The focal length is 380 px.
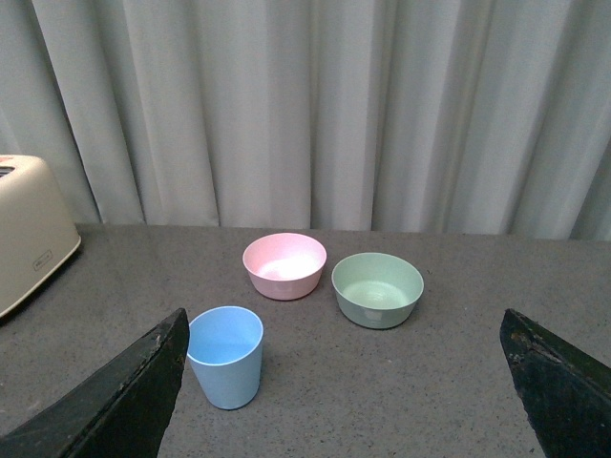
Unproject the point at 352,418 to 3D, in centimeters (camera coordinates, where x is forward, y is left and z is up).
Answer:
(37.9, -4.7, -18.5)

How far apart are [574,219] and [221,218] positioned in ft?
2.100

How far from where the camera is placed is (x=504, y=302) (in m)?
0.528

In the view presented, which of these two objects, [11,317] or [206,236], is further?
[206,236]

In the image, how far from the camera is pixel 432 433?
0.364 m

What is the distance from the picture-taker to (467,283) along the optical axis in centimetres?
56.6

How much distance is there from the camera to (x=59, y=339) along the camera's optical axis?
0.471 meters

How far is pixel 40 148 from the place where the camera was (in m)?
0.631

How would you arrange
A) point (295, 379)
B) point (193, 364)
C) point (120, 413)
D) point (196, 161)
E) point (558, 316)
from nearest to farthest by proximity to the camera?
point (120, 413)
point (193, 364)
point (295, 379)
point (558, 316)
point (196, 161)

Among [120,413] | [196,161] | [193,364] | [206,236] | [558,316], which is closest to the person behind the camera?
[120,413]

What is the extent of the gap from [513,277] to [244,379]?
44.0 cm

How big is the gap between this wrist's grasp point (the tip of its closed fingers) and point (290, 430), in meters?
0.317

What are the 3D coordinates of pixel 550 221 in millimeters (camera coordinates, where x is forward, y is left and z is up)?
(688, -445, 21)

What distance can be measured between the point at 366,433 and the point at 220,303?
0.853ft

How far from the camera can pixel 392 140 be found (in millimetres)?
653

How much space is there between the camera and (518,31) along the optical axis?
54.8 cm

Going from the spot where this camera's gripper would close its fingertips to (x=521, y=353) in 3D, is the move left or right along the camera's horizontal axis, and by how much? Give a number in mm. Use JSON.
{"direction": "right", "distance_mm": 44}

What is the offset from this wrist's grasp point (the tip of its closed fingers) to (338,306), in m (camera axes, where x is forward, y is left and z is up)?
(0.421, -0.036, -0.078)

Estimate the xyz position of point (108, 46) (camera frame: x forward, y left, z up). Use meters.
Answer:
(0.571, 0.300, 0.284)

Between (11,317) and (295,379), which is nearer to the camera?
(295,379)

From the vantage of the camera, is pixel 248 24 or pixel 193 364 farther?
pixel 248 24

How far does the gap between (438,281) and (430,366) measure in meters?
0.166

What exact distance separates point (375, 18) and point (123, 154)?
456 millimetres

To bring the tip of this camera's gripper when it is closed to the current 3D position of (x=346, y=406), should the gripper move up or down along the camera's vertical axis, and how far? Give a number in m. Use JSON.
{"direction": "down", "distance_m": 0.156}

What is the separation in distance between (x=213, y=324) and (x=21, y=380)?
23.1 cm

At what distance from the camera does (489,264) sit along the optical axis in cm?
60.8

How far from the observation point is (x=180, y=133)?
607 mm
